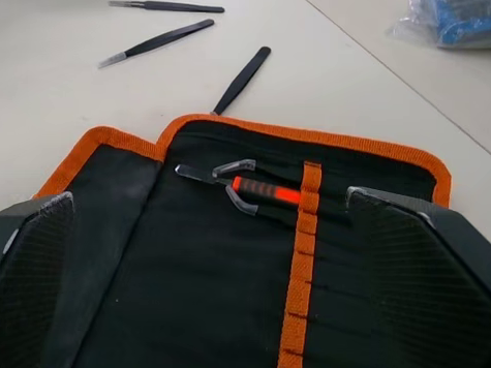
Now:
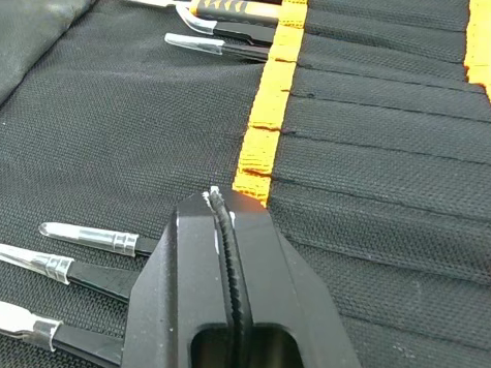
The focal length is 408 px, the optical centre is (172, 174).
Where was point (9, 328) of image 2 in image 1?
out of view
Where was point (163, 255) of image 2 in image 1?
out of view
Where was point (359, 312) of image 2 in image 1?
out of view
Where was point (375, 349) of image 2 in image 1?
out of view
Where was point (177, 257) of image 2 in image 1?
out of view
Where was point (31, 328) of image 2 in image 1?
out of view
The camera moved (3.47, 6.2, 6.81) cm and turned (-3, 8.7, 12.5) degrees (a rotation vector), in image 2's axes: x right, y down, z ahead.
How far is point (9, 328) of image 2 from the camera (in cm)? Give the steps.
Match in image 1: out of view, so can't triangulate
Depth ≈ 10.2 cm
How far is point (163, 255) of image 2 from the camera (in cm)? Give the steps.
Match in image 1: out of view, so can't triangulate
Depth ≈ 7.1 cm
